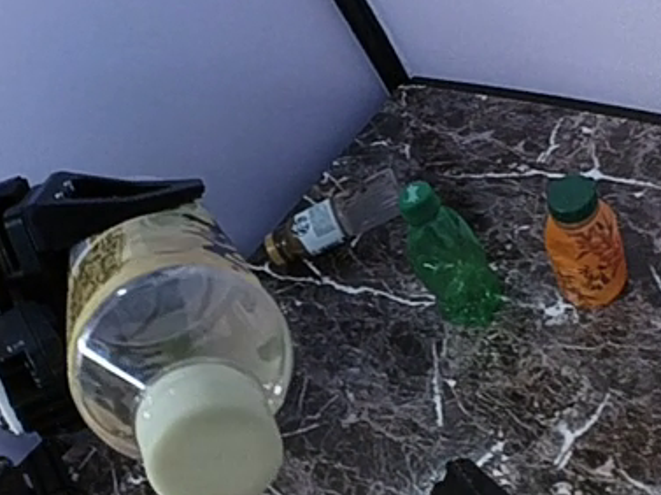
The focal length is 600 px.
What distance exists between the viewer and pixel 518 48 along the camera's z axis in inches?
26.92

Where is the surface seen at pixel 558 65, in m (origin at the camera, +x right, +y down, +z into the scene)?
(0.276, -0.206, 0.660)

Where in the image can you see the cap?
[206,436]

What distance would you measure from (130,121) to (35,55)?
0.141 meters

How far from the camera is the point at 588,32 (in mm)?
586

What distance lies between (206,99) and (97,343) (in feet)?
2.052

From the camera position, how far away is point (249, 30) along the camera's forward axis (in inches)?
28.98

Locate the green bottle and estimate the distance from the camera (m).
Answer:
(449, 255), 0.484 m

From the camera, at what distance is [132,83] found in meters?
0.657

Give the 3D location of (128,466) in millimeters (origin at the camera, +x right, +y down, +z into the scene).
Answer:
(-221, 254, 629)

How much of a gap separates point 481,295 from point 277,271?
0.949 feet

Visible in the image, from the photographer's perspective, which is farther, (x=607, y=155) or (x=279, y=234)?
(x=279, y=234)

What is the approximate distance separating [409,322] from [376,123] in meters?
0.343

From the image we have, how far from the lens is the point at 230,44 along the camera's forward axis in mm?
724

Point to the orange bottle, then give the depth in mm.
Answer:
(584, 241), 439 mm

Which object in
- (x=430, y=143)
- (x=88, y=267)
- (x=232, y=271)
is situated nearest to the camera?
(x=232, y=271)

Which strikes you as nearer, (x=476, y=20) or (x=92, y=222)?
(x=92, y=222)

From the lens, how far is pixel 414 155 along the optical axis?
743 millimetres

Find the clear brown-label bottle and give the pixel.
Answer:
(334, 222)

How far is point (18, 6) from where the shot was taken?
1.792ft

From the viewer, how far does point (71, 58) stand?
0.602 m
